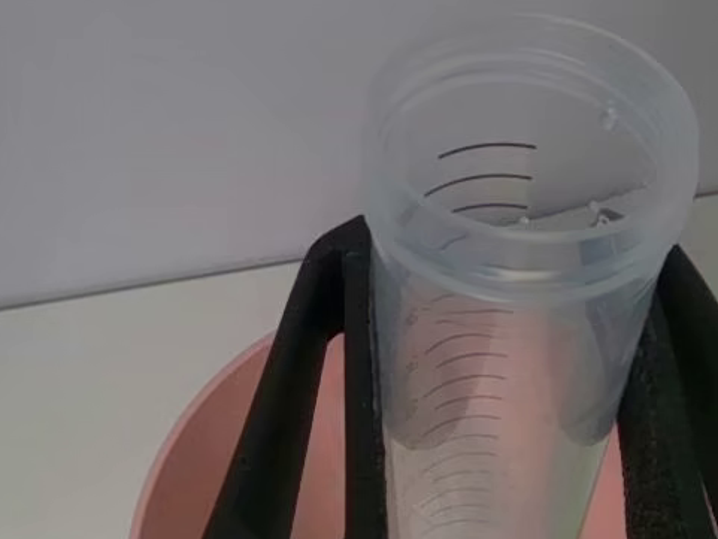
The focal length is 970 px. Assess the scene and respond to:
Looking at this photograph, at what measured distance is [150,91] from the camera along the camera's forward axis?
11.28 inches

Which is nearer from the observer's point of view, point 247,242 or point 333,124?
point 333,124

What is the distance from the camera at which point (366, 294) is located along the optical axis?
112 mm

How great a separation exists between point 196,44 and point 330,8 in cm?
3.9

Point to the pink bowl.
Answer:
(179, 529)

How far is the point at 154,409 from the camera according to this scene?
0.352 meters

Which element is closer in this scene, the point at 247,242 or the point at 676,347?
the point at 676,347

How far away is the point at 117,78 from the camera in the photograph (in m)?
0.280

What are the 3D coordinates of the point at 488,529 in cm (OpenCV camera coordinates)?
(1.7, 3.4, 12.6)

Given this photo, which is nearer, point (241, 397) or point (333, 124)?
point (241, 397)

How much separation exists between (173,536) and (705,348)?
19.4cm

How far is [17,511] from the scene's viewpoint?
338 millimetres

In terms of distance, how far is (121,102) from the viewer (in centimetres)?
28.9

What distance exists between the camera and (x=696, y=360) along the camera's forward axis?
0.325 ft

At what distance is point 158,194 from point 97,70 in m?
0.060

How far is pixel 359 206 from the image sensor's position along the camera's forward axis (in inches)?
13.83

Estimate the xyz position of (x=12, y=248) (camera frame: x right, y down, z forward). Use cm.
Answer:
(-12.0, -0.7, 34.3)

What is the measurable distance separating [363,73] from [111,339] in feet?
0.486
